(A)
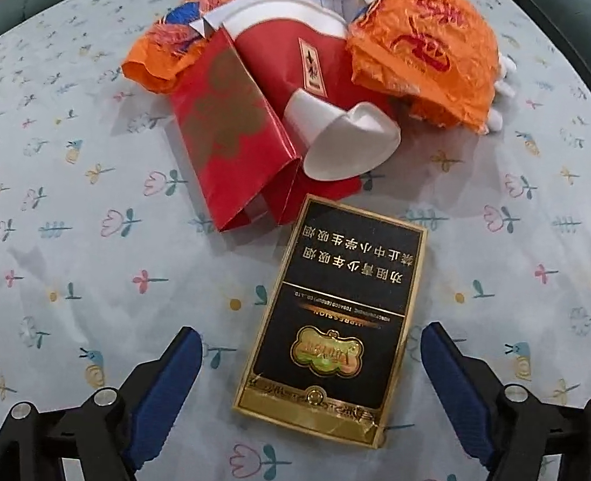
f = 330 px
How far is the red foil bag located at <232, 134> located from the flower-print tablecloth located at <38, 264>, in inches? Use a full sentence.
From the red foil bag located at <232, 134> to the flower-print tablecloth located at <38, 264> it is 5.1 inches.
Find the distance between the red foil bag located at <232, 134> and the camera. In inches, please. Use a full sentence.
In camera coordinates, the red foil bag located at <232, 134> has a depth of 5.0 inches.
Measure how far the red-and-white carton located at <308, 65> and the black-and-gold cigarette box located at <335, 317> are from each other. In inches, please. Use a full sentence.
The distance from the red-and-white carton located at <308, 65> to the black-and-gold cigarette box located at <335, 317> is 4.0 inches.
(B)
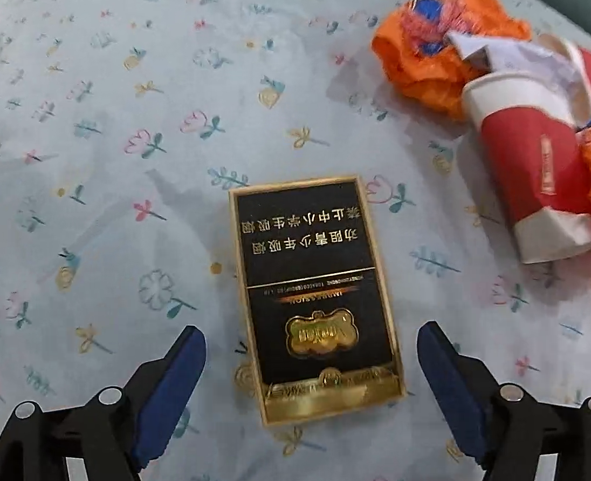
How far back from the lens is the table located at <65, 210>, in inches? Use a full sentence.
In this image, the depth of the table located at <65, 210> is roughly 5.4 inches.
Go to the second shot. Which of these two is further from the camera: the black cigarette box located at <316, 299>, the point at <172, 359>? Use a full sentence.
Of the black cigarette box located at <316, 299> and the point at <172, 359>, the camera is farther from the black cigarette box located at <316, 299>.
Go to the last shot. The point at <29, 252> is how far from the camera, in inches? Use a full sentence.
The depth of the point at <29, 252> is 5.1 inches.
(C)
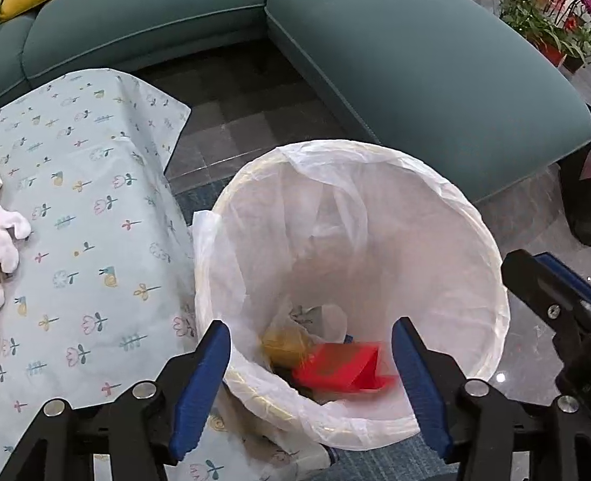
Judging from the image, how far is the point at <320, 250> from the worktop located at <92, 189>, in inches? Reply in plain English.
Straight-line distance, the point at <320, 250> to the worktop located at <92, 189>: 10.4 inches.
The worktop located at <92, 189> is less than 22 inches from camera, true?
Yes.
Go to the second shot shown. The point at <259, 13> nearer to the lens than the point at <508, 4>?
Yes.
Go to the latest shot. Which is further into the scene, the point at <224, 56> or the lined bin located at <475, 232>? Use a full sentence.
Of the point at <224, 56> and the lined bin located at <475, 232>, the more distant from the viewpoint is the point at <224, 56>.
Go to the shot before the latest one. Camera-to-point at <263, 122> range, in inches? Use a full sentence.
The point at <263, 122> lies at roughly 6.1 inches from the camera.
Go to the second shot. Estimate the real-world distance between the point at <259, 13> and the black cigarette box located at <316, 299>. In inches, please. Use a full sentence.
distance from the point at <259, 13> to the black cigarette box located at <316, 299> is roughly 7.4 inches
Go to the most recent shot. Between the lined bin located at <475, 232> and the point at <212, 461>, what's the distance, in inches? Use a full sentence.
The Euclidean distance from the lined bin located at <475, 232> to the point at <212, 461> measures 10.9 inches.
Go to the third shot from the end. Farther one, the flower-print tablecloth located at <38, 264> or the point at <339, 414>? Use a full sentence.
Comparing how far the flower-print tablecloth located at <38, 264> and the point at <339, 414> are from the camera, the farther is the flower-print tablecloth located at <38, 264>.
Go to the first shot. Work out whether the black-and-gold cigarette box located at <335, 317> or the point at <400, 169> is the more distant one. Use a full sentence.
In terms of distance to the camera, between the black-and-gold cigarette box located at <335, 317> and the point at <400, 169> the larger belongs to the point at <400, 169>.
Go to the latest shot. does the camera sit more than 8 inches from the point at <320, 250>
Yes.
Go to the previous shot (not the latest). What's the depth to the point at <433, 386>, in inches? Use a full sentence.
The point at <433, 386> appears at a camera distance of 3.7 inches.
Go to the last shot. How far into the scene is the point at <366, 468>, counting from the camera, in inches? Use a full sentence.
The point at <366, 468> is at a depth of 21.2 inches.
